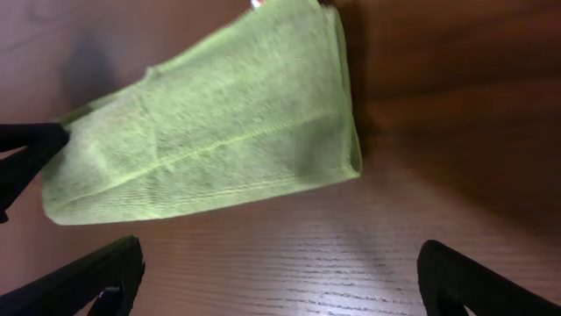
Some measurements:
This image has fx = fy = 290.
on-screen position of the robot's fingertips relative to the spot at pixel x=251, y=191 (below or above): below
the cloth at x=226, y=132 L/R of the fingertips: left
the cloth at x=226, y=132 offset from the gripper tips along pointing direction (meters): 0.097
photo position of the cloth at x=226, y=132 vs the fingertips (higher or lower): higher
